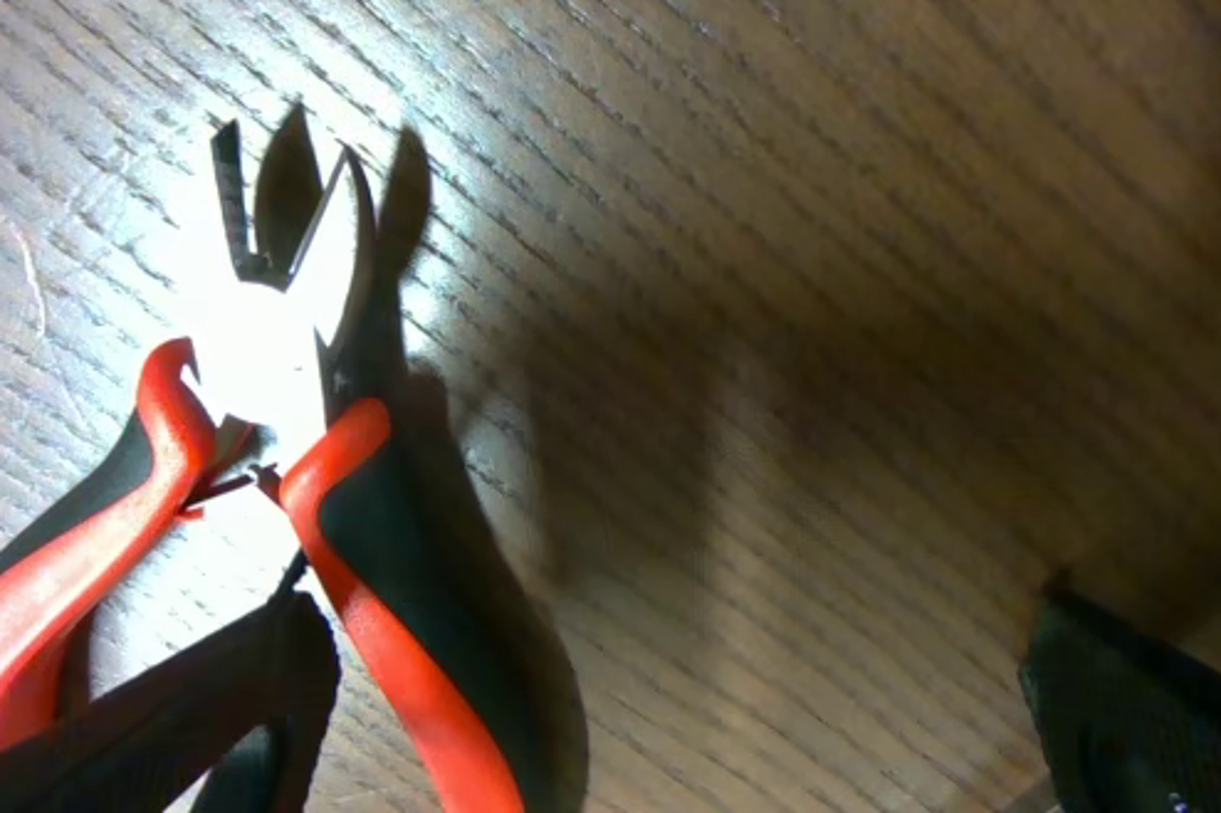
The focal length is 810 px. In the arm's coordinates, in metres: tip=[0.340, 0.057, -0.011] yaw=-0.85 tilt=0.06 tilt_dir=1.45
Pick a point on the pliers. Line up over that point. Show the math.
Pliers: at (240, 376)
Going straight down, the gripper lands at: (675, 627)
Gap right in the image ≈ -0.043 m
Gap up in the image ≈ 0.037 m
Image right, in the arm's axes = (cos(yaw), sin(yaw)) = (cos(-0.85), sin(-0.85)) = (0.660, -0.751)
Image up, in the arm's axes = (-sin(yaw), cos(yaw)) = (0.751, 0.660)
Move = gap right * image right + gap up * image up = -0.043 * (0.660, -0.751) + 0.037 * (0.751, 0.660) = (-0.001, 0.057) m
Target = tip + move = (0.340, 0.057) + (-0.001, 0.057) = (0.339, 0.114) m
Length of the move = sqrt((-0.001)^2 + 0.057^2) = 0.057 m
Lined up already (within 0.02 m)? 0.057 >= 0.02, so no
